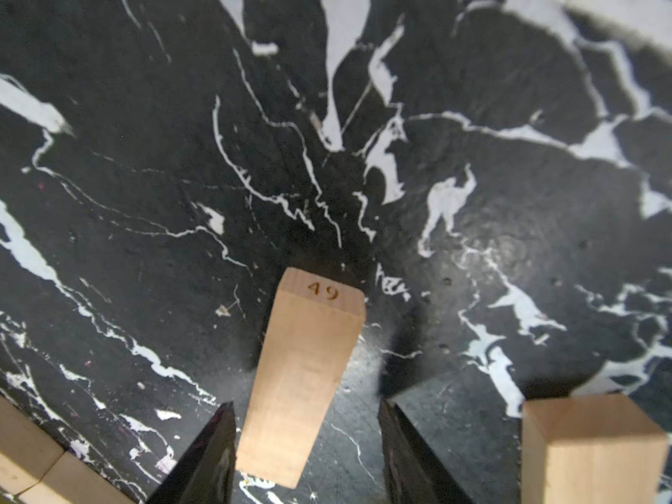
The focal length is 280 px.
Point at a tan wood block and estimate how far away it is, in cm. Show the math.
Pixel: (318, 310)
Edges: (258, 365), (335, 392)
Apparent span = sqrt((335 - 258)**2 + (392 - 365)**2) = 82 px
Physical span ~ 2.4 cm
Depth = focal length * physical span / apparent span = 280 * 2.4 / 82 = 8.2 cm
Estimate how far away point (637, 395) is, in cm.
8.7
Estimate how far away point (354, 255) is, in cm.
8.3
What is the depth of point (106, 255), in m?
0.094
